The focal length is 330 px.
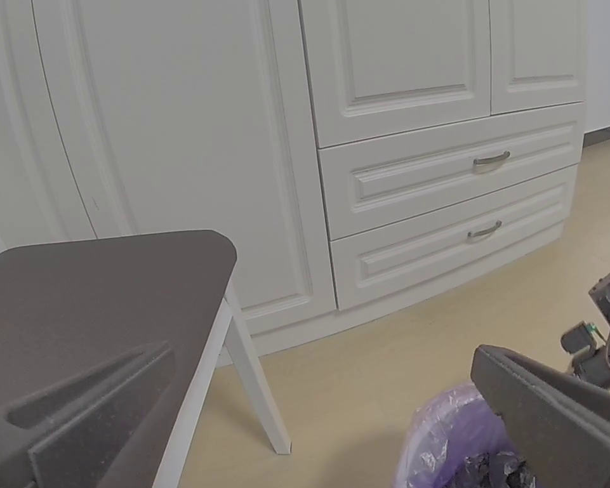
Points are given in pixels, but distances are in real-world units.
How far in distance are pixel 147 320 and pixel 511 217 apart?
84.4 cm

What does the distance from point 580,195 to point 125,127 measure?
1.559 meters

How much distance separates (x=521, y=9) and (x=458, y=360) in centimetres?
76.6

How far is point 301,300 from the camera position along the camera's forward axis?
684 millimetres

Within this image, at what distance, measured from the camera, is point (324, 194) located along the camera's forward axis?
582 millimetres

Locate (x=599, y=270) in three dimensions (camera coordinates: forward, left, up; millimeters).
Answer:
(738, -831, -110)

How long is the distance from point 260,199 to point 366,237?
0.231 m

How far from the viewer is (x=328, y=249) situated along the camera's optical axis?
25.21 inches

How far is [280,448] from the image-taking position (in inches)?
20.85

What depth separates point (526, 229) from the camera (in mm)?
803

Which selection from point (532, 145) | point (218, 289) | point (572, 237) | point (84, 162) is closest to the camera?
point (218, 289)

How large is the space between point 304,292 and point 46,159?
52.3 cm

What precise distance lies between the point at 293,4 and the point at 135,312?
18.10 inches

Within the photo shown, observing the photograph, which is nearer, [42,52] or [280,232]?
[42,52]

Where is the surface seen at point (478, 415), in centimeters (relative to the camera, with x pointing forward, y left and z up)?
(34.1, -19.8, -20.7)

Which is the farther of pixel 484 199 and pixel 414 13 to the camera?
pixel 484 199

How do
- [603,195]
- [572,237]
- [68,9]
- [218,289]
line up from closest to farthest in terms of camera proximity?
[218,289] < [68,9] < [572,237] < [603,195]

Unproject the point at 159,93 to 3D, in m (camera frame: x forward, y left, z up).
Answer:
(0.429, 0.218, 0.214)

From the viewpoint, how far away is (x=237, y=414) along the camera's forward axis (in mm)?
625

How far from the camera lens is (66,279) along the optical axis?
0.285 m

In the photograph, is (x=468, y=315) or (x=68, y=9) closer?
(x=68, y=9)

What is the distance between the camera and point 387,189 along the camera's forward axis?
2.011 ft

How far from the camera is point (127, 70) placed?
39.9 centimetres
